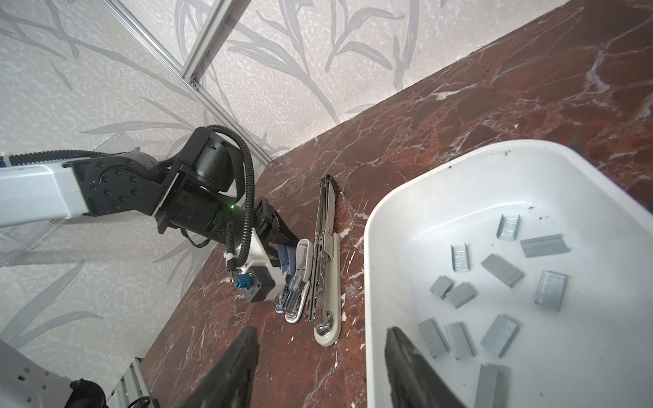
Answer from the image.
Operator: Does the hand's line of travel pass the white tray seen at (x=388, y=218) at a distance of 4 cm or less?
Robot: no
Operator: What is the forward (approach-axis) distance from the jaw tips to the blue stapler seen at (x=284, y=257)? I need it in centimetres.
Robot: 25 cm
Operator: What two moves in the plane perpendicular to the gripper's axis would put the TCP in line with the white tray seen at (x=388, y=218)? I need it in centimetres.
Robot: 8 cm to the right, 4 cm down
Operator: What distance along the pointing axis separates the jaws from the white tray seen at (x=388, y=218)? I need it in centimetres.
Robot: 16 cm
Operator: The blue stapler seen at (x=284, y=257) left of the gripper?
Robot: yes
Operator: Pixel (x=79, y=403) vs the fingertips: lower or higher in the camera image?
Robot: lower
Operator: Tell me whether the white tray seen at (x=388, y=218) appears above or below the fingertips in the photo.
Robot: above
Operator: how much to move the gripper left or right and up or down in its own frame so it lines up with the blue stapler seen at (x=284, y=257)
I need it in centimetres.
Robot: 5 cm to the left, 16 cm down
